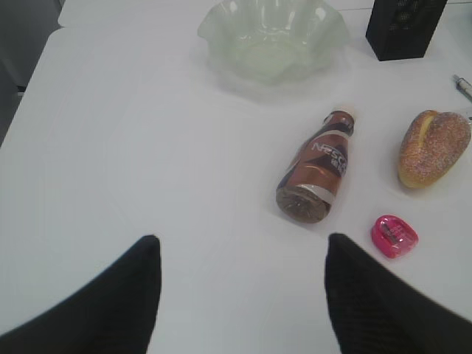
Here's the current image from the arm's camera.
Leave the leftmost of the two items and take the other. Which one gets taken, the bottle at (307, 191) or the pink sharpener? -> the pink sharpener
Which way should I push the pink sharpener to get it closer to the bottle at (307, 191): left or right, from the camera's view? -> left
